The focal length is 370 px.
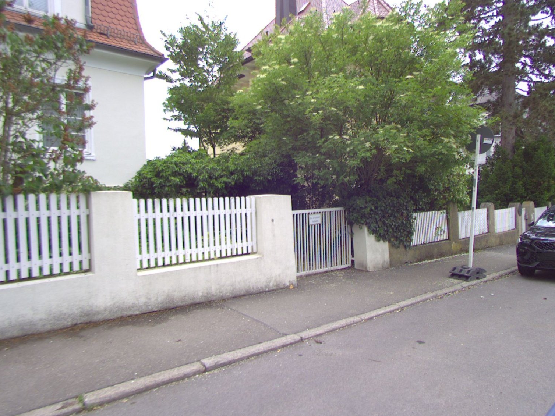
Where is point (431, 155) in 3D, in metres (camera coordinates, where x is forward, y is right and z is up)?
(8.20, 3.51, 1.16)

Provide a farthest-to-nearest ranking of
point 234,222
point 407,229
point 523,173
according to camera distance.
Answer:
point 523,173, point 407,229, point 234,222

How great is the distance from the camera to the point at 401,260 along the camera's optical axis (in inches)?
351

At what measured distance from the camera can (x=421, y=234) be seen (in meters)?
9.74

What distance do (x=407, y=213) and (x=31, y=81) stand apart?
7931mm

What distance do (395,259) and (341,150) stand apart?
3.02 metres

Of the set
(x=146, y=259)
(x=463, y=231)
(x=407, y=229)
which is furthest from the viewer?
(x=463, y=231)

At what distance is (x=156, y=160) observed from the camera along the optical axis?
9694 millimetres

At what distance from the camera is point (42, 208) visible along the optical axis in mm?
4282

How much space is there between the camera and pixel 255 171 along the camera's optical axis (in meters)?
9.46

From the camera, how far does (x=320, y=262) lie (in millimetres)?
8371

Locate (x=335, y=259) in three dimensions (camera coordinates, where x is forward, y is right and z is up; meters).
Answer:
(8.10, 1.30, -1.10)

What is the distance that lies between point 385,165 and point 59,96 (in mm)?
6278

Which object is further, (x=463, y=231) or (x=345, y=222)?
(x=463, y=231)

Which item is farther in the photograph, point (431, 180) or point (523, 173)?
point (523, 173)

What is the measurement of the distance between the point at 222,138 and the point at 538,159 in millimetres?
13933

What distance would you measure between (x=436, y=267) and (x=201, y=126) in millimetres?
8484

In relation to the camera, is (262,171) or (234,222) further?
(262,171)

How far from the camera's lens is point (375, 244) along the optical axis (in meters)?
8.30

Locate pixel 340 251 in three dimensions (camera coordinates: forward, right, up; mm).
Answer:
(8480, 1477, -962)

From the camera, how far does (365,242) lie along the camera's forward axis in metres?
8.18

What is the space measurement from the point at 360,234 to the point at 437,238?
10.7 feet

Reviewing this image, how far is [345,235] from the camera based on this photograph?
8309 mm
